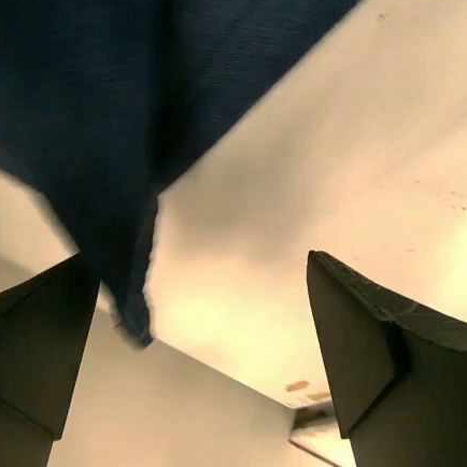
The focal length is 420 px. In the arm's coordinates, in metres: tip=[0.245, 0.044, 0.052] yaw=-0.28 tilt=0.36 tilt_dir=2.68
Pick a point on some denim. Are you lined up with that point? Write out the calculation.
Denim: pixel (89, 69)
Where the gripper would land: (234, 187)
Gap right in the image ~ -0.048 m
Gap up in the image ~ 0.051 m
Image right, in the arm's axes = (cos(yaw), sin(yaw)) = (cos(-0.28), sin(-0.28)) = (0.961, -0.276)
Image up, in the arm's axes = (-sin(yaw), cos(yaw)) = (0.276, 0.961)
Move = gap right * image right + gap up * image up = -0.048 * (0.961, -0.276) + 0.051 * (0.276, 0.961) = (-0.032, 0.062) m
New position = tip + move = (0.245, 0.044) + (-0.032, 0.062) = (0.213, 0.106) m
Length of the move = sqrt((-0.032)**2 + 0.062**2) = 0.070 m
Lined up (within 0.02 m)? 0.070 >= 0.02, so no
